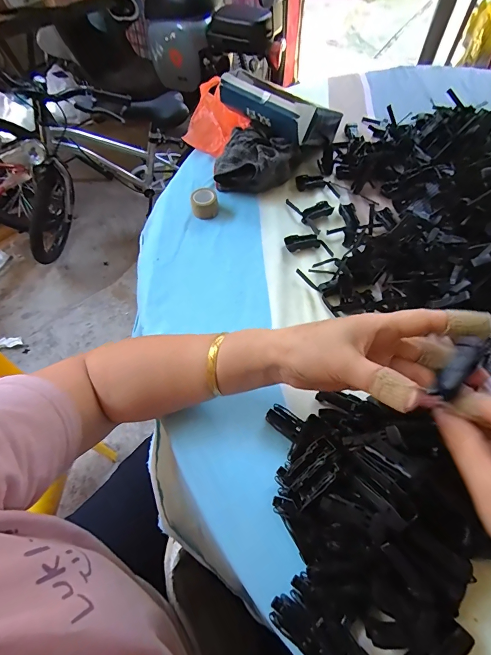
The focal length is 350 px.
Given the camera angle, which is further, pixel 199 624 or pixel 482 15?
pixel 482 15

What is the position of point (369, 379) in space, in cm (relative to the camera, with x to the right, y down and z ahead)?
(8.0, 3.3, 22.5)

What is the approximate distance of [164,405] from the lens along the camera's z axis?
0.329 metres

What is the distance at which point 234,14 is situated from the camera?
160.3cm

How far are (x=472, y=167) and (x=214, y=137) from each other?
39.1 cm

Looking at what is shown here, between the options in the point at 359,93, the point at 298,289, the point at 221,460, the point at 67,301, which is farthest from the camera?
the point at 67,301

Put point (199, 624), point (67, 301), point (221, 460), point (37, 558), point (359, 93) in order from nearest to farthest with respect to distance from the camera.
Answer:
point (37, 558) → point (221, 460) → point (199, 624) → point (359, 93) → point (67, 301)

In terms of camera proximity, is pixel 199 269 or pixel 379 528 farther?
pixel 199 269

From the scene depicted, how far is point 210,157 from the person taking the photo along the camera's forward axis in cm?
58.2

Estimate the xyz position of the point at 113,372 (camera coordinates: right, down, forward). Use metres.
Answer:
(-0.119, 0.041, 0.318)

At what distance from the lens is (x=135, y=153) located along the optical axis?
1433mm

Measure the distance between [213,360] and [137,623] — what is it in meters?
0.192

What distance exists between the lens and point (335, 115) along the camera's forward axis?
56.8cm

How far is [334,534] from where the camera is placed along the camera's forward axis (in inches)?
10.42

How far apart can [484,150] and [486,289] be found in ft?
0.756

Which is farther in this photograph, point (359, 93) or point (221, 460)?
point (359, 93)

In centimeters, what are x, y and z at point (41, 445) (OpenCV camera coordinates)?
(-14.9, 8.7, 25.6)

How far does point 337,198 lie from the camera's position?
0.538 meters

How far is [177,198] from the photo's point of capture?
20.84 inches

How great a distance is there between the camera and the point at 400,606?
24.4 centimetres

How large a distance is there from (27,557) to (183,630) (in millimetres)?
321

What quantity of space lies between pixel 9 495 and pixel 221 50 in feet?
6.764

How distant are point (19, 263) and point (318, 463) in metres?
1.814
